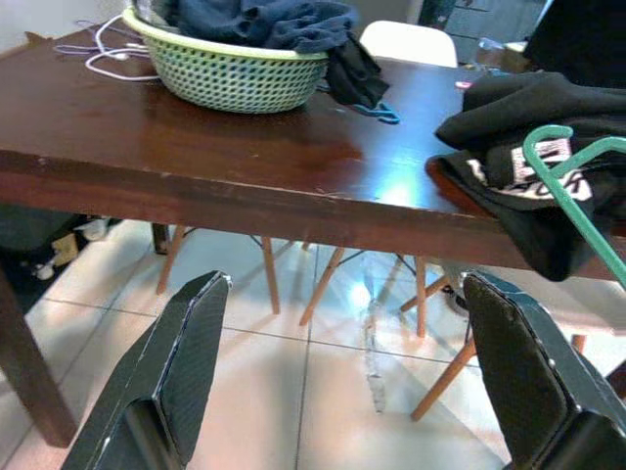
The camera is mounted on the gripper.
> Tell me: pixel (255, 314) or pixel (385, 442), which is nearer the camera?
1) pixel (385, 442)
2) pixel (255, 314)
1
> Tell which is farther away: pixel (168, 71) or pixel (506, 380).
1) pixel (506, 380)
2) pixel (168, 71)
2
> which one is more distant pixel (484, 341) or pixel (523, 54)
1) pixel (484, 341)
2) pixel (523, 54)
2
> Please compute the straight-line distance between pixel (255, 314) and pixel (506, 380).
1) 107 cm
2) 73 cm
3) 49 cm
1
